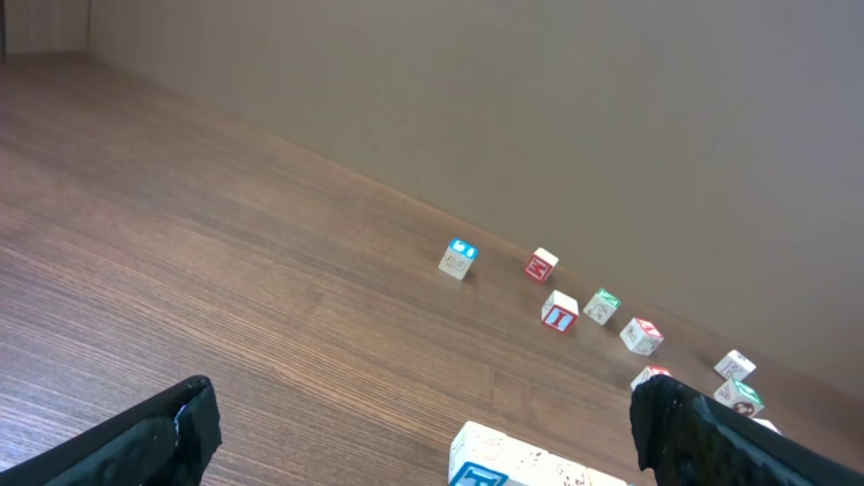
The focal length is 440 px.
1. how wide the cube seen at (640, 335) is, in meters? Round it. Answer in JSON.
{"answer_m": 0.04}
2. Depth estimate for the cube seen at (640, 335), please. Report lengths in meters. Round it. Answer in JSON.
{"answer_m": 0.51}
